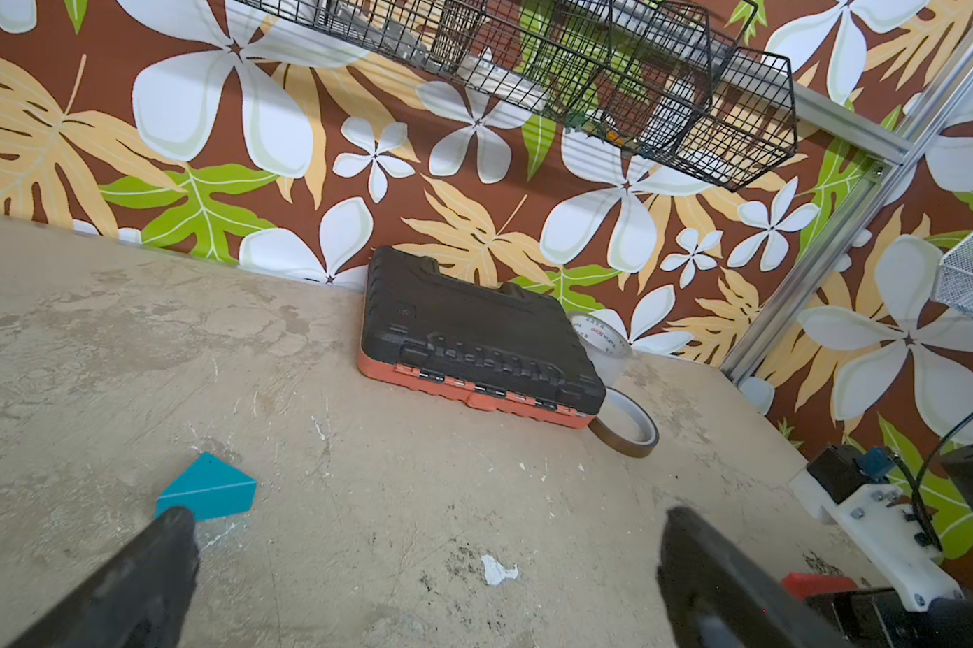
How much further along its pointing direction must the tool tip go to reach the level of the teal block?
14.9 cm

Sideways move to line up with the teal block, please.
left by 13.3 cm

